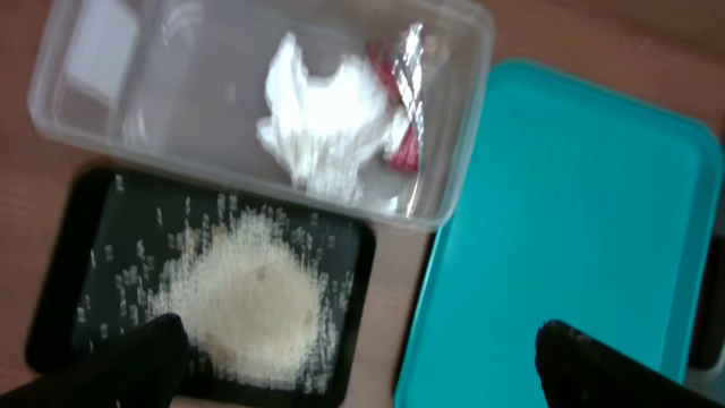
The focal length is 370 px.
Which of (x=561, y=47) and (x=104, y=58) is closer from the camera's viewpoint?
(x=104, y=58)

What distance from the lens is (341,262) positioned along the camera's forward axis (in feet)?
1.218

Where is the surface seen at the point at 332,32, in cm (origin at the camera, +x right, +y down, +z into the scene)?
(-3.2, -17.7, 37.5)

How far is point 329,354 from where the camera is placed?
1.194ft

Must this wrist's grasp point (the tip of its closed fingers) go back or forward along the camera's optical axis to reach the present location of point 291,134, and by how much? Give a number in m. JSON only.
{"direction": "forward", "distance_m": 0.249}

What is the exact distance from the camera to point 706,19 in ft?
1.323

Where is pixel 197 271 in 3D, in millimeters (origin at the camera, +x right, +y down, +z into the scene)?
(-160, 64, 354)

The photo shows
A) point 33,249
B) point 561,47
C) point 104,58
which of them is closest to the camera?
point 104,58

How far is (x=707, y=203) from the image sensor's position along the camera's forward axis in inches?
16.45

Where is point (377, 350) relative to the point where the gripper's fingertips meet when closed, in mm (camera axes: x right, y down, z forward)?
(15, 114, 277)

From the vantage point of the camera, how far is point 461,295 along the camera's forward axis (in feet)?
1.263

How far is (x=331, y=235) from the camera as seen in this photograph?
372mm

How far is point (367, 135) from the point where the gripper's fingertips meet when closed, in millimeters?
275

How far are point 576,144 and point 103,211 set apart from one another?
496 millimetres

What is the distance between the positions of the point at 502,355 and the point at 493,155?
21.2 centimetres

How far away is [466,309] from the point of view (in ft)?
1.262

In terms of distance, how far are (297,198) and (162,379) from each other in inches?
9.59

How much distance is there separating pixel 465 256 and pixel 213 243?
25.5cm

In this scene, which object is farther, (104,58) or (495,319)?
(495,319)

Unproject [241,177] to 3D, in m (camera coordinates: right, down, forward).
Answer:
(-0.102, -0.023, 0.308)

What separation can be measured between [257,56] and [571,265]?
0.401m

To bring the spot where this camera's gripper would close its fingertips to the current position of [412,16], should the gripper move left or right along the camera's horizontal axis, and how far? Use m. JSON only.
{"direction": "right", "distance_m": 0.043}

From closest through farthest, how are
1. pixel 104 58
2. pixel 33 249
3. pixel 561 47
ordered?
pixel 104 58 → pixel 33 249 → pixel 561 47

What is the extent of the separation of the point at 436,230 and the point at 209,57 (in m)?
0.291

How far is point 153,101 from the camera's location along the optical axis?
14.08 inches

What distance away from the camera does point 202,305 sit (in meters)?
0.352

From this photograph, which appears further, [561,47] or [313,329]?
[561,47]
